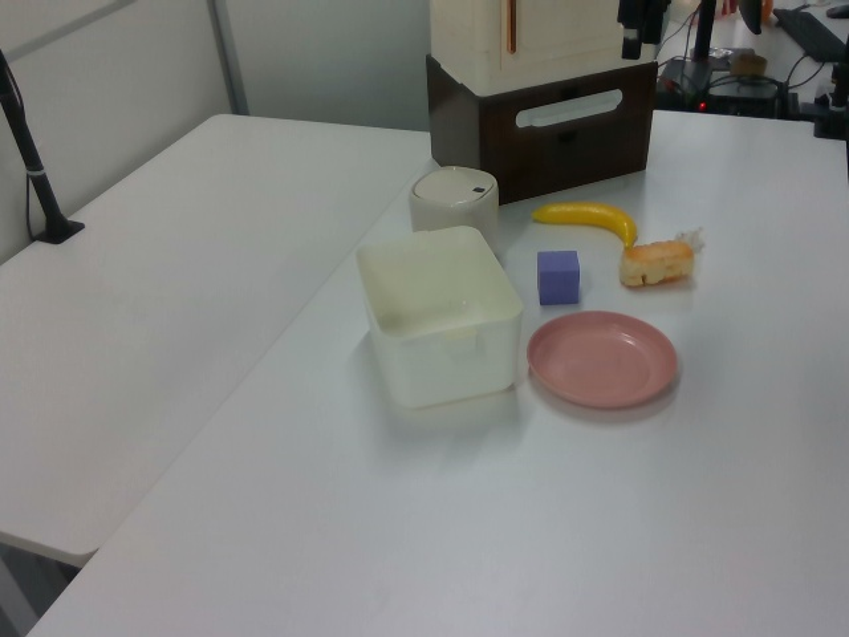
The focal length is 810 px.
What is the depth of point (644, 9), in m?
0.95
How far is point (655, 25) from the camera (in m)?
1.04
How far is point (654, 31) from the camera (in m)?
1.05
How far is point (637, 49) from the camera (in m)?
0.98
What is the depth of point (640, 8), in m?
0.93
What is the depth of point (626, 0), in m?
0.94
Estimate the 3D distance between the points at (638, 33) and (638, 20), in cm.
3.0
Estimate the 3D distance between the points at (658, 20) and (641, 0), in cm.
12.0
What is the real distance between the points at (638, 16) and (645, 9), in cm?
2.7
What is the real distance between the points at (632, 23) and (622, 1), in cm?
2.6
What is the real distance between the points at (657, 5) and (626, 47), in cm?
10.8
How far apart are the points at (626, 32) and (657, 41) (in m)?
0.10
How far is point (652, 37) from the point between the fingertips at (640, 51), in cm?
4.5
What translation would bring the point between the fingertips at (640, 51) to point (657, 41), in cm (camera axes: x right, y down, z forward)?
2.9, -2.1, 2.7
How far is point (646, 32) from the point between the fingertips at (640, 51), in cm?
4.6
